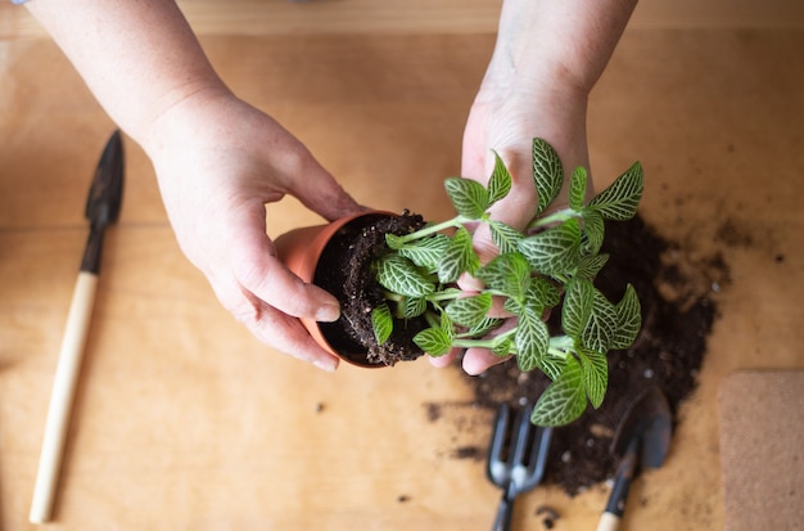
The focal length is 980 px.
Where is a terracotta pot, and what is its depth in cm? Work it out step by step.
Pixel: (306, 269)
Endpoints: (311, 226), (342, 359)
Span in the image = √((342 − 311)² + (359 − 226)²) = 137 px
Actual span ≈ 7.9 cm
Distance from the camera = focal length × actual span / span in the image = 980 × 7.9 / 137 = 56.5 cm
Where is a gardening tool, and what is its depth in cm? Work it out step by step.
Pixel: (80, 324)
Endpoints: (37, 521), (118, 131)
Span in the image = √((118 − 37)² + (521 − 131)²) = 398 px
Actual span ≈ 28.3 cm
Distance from the camera = focal length × actual span / span in the image = 980 × 28.3 / 398 = 69.7 cm
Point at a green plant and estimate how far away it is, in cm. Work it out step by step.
Pixel: (520, 283)
Endpoints: (379, 257), (638, 304)
Span in the image = √((638 − 379)² + (304 − 257)²) = 263 px
Actual span ≈ 13.2 cm
Distance from the camera = focal length × actual span / span in the image = 980 × 13.2 / 263 = 49.2 cm
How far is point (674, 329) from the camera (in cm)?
72.3
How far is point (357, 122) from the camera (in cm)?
73.6
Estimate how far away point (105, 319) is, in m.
0.711
